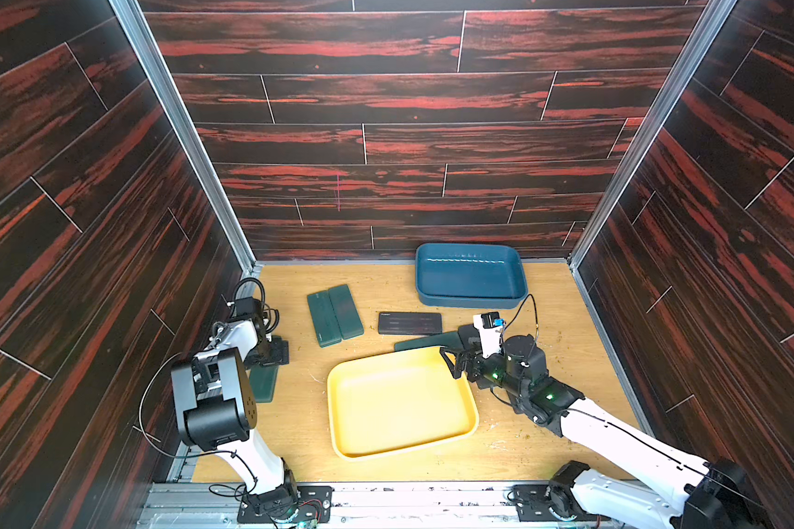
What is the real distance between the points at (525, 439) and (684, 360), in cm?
40.8
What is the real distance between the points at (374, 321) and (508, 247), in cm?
52.2
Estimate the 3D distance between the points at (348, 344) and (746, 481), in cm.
83.6
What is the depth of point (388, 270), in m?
1.21
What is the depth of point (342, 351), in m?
1.01
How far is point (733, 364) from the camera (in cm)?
67.2
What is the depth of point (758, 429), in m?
0.63
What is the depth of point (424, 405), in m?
0.88
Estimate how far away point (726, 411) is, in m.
0.69
